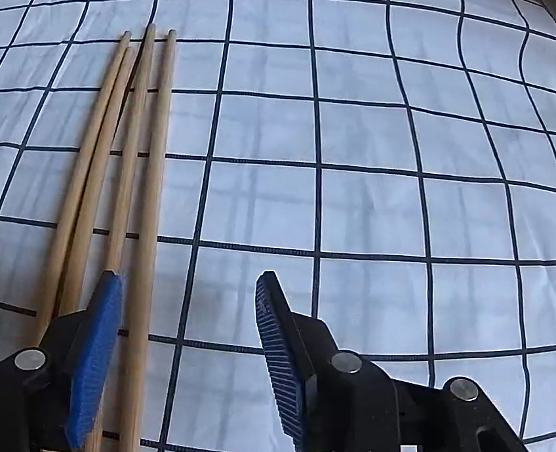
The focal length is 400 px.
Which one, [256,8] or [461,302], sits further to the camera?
[256,8]

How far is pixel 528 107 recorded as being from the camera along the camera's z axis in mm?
202

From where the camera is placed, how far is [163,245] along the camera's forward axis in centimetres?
15.2

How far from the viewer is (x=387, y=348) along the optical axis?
14.2 cm

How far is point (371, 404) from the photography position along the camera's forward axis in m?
0.071

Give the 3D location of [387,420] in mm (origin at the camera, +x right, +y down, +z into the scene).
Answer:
(22, 36, 67)

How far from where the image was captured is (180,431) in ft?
0.406

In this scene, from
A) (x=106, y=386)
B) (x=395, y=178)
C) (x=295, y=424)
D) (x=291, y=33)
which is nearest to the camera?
(x=295, y=424)

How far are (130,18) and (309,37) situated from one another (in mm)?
107

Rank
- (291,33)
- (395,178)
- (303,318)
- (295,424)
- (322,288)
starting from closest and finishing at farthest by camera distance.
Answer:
(295,424), (303,318), (322,288), (395,178), (291,33)

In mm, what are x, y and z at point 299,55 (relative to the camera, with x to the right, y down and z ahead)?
(14, -89, 201)

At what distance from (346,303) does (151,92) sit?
13.2 cm

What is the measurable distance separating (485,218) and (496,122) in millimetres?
63

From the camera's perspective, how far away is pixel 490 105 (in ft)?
0.650

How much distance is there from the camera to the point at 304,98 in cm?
18.8

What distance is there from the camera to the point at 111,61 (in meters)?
0.190

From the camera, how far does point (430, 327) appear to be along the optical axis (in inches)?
5.76

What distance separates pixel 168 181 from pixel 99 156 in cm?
3.4

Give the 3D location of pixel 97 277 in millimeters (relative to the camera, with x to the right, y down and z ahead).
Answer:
(-68, 21, 142)

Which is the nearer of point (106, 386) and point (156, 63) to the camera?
point (106, 386)

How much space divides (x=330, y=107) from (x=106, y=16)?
14.8cm

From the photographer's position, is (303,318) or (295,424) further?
(303,318)

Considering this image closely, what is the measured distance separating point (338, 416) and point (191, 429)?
7.2 centimetres
